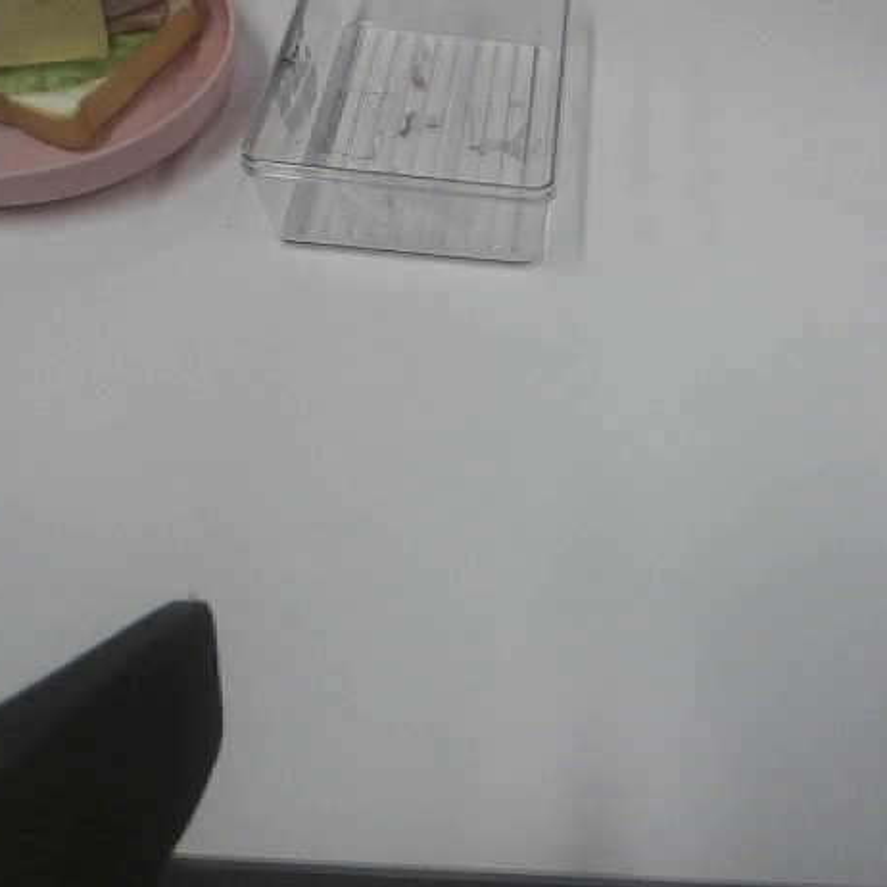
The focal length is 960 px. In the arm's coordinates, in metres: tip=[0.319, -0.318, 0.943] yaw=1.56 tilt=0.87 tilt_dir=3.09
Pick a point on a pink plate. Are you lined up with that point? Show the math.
Pink plate: pixel (18, 167)
Spot straight below the gripper: (540, 846)
Offset right in the picture ~ -0.243 m
Offset up in the picture ~ 0.286 m
Picture right, in the arm's axes = (cos(yaw), sin(yaw)) = (cos(1.56), sin(1.56)) = (0.011, 1.000)
Picture up, in the arm's axes = (-sin(yaw), cos(yaw)) = (-1.000, 0.011)
Move = offset right * picture right + offset up * picture up = -0.243 * (0.011, 1.000) + 0.286 * (-1.000, 0.011) = (-0.289, -0.240) m
Target = tip + move = (0.319, -0.318) + (-0.289, -0.240) = (0.030, -0.558) m
Distance to move = sqrt((-0.289)**2 + (-0.240)**2) = 0.376 m
Lined up (within 0.02 m)? 0.376 >= 0.02, so no
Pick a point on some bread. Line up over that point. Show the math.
Bread: pixel (64, 116)
Spot straight below the gripper: (540, 846)
Offset right in the picture ~ -0.220 m
Offset up in the picture ~ 0.304 m
Picture right, in the arm's axes = (cos(yaw), sin(yaw)) = (cos(1.56), sin(1.56)) = (0.011, 1.000)
Picture up, in the arm's axes = (-sin(yaw), cos(yaw)) = (-1.000, 0.011)
Move = offset right * picture right + offset up * picture up = -0.220 * (0.011, 1.000) + 0.304 * (-1.000, 0.011) = (-0.306, -0.217) m
Target = tip + move = (0.319, -0.318) + (-0.306, -0.217) = (0.013, -0.535) m
Distance to move = sqrt((-0.306)**2 + (-0.217)**2) = 0.375 m
Lined up before the move (within 0.02 m)? 0.375 >= 0.02, so no
